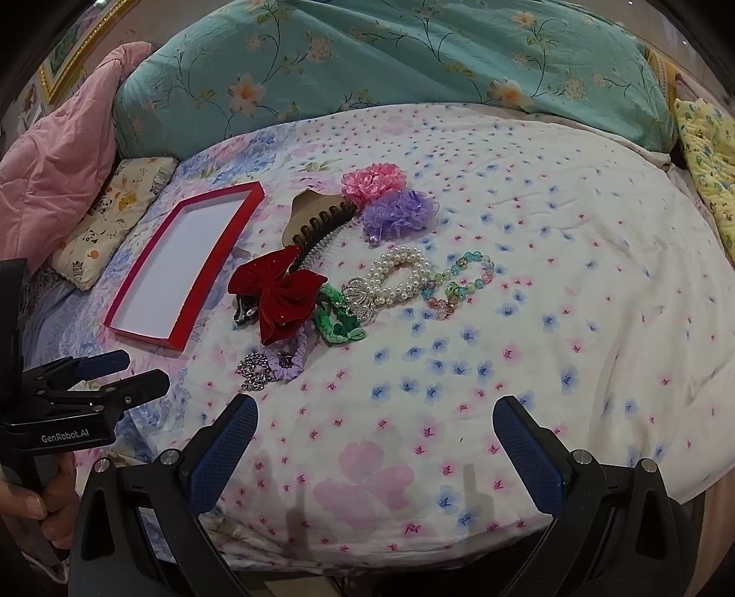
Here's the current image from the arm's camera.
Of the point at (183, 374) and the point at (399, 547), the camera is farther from the point at (183, 374).
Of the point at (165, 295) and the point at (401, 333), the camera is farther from the point at (165, 295).
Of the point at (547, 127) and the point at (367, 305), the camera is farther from the point at (547, 127).
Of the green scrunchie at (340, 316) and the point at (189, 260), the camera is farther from the point at (189, 260).
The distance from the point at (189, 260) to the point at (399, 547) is 442 mm.
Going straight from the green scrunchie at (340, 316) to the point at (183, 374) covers 191 mm.
